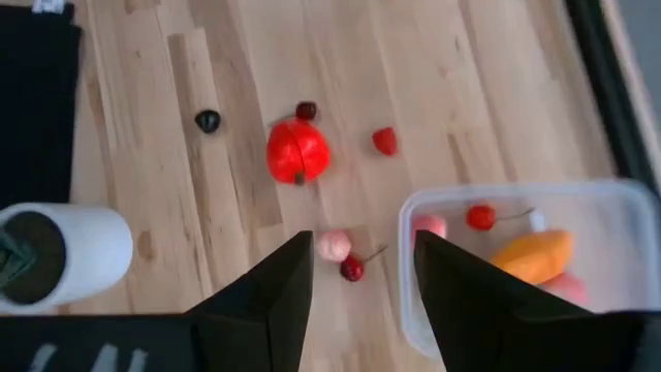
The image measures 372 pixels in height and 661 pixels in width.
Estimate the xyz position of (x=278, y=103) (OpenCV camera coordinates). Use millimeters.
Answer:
(-62, -86, 351)

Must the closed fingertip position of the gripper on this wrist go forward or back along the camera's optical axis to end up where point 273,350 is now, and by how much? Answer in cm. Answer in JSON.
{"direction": "back", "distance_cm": 4.8}

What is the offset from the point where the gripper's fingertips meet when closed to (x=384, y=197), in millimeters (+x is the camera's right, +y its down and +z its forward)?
(36, -7, 223)

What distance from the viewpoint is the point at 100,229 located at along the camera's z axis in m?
0.322

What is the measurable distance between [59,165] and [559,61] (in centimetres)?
53.2

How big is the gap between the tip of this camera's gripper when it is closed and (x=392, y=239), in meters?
0.226

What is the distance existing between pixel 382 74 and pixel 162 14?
0.843ft

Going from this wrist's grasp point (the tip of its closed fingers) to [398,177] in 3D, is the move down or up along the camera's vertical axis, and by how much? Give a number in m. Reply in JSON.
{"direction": "up", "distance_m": 0.027}

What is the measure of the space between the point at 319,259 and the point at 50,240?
9.44 inches

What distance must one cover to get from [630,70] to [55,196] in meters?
0.590

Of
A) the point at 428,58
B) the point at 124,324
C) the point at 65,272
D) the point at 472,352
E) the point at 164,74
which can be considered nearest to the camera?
the point at 124,324

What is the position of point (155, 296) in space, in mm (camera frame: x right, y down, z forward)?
(-192, 116, 350)

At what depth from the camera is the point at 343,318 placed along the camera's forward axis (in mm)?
328

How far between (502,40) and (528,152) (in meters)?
0.114

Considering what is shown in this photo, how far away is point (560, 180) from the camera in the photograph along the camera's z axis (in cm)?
31.5

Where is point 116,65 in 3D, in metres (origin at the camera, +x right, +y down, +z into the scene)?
(-0.250, -0.136, 0.374)

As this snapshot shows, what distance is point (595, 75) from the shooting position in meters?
0.312

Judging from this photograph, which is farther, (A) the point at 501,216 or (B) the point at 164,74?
(B) the point at 164,74

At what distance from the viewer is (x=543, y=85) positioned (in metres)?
0.323

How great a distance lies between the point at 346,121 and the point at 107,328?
319mm

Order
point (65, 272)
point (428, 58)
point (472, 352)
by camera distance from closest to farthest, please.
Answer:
point (472, 352) < point (65, 272) < point (428, 58)

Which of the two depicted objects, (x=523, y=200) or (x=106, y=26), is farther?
(x=106, y=26)

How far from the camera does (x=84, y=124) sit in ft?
1.224

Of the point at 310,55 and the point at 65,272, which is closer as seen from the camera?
the point at 65,272

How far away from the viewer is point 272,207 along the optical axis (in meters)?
0.344

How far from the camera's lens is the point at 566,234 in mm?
283

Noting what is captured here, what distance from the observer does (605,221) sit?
308 millimetres
